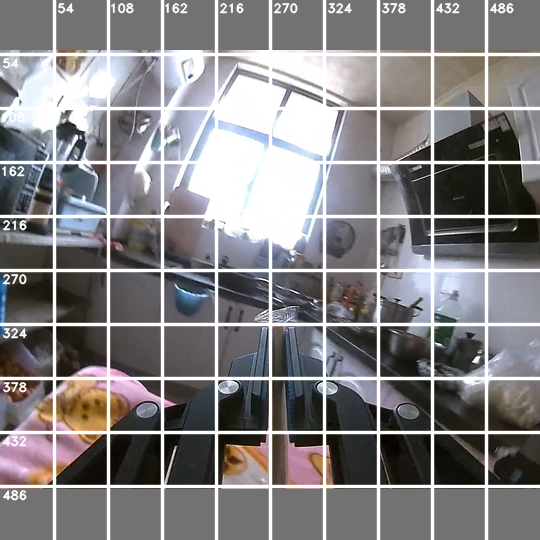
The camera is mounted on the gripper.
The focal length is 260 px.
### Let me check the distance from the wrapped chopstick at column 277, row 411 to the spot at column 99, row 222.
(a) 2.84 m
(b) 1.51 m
(b) 1.51 m

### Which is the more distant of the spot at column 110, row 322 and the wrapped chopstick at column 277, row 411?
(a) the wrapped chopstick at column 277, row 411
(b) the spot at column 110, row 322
(b) the spot at column 110, row 322

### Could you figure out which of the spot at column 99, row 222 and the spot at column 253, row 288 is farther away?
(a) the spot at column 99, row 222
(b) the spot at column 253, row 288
(b) the spot at column 253, row 288

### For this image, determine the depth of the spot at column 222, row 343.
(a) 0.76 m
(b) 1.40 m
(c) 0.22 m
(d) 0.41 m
(b) 1.40 m

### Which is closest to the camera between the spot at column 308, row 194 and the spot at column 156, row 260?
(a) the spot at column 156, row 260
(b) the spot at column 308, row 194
(a) the spot at column 156, row 260

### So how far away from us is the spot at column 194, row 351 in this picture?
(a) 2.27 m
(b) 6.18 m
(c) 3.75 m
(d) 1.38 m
(d) 1.38 m

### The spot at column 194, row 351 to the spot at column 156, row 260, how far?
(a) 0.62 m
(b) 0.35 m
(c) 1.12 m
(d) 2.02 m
(a) 0.62 m

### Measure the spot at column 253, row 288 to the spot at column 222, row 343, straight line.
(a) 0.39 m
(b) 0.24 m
(a) 0.39 m

